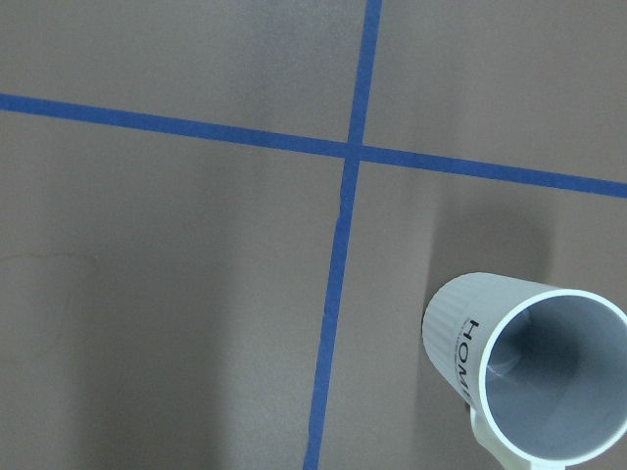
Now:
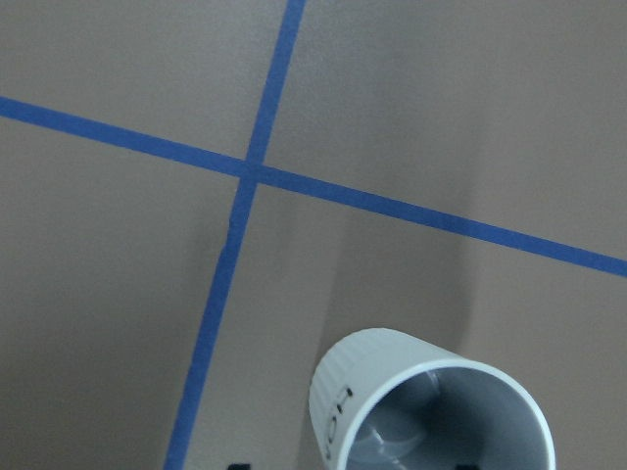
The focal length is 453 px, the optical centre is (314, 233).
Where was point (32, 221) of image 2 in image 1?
[185, 214]
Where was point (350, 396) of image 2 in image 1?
[476, 325]
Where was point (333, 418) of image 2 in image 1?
[463, 344]
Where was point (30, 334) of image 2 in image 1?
[196, 303]
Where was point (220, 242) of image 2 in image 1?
[335, 214]
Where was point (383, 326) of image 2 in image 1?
[478, 271]
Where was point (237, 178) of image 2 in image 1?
[342, 159]
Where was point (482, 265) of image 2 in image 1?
[560, 210]
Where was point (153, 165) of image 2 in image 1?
[273, 157]
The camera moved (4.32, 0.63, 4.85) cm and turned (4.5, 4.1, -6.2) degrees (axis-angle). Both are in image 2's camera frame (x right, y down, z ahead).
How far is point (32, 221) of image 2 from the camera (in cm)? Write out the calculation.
Same point in image 1: (185, 214)
Lens distortion: small
With the camera's turn undone = (185, 214) rotated by (-4.5, -4.1, 6.2) degrees = (150, 234)
Disparity in x = 150 − 32 = 118 px
Pixels from centre = 150 − 314 = -164 px
Depth = (focal length × move right − pixels from centre × move ahead) / disparity = (453 × 4.32 − (-164) × 4.85) / 118 = (1956.96 − (-795.4)) / 118 = 2752.36 / 118 = 23.3 cm
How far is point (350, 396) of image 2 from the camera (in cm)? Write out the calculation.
Same point in image 1: (476, 325)
Lens distortion: small
With the camera's turn undone = (476, 325) rotated by (-4.5, -4.1, 6.2) degrees = (431, 376)
Disparity in x = 431 − 350 = 81 px
Pixels from centre = 431 − 314 = 117 px
Depth = (focal length × move right − pixels from centre × move ahead) / disparity = (453 × 4.32 − 117 × 4.85) / 81 = (1956.96 − 567.45) / 81 = 1389.51 / 81 = 17.2 cm
